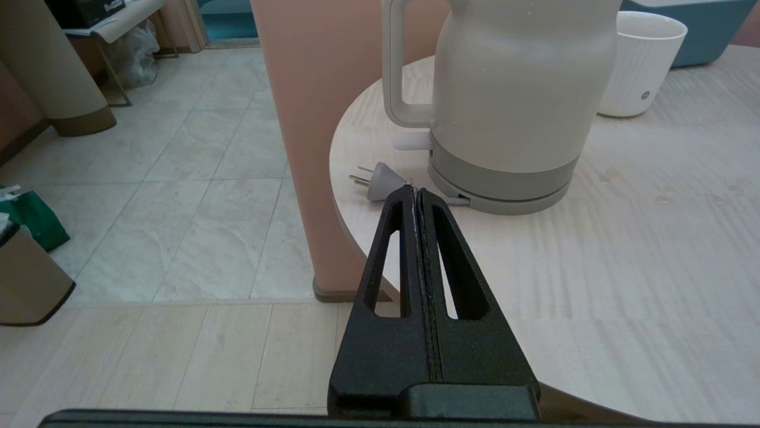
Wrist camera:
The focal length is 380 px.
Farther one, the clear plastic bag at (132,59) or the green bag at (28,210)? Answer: Comparing the clear plastic bag at (132,59) with the green bag at (28,210), the object at greater depth is the clear plastic bag.
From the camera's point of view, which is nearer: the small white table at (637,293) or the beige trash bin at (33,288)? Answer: In the depth comparison of the small white table at (637,293) and the beige trash bin at (33,288), the closer one is the small white table.
